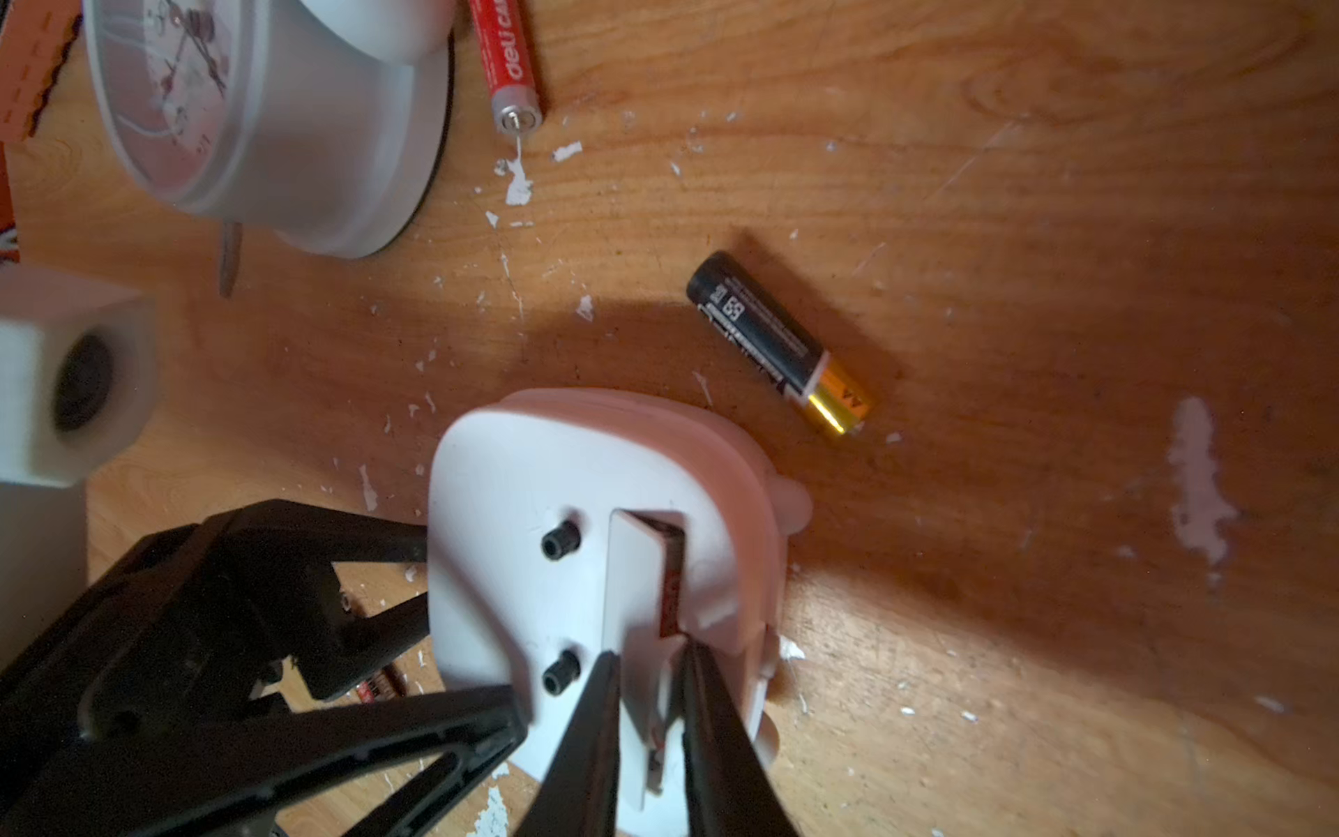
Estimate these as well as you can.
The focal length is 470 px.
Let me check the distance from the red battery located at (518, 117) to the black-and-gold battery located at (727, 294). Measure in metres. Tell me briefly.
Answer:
Best guess: 0.082 metres.
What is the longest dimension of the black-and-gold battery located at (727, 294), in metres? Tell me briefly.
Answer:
Around 0.049 metres, longest side.
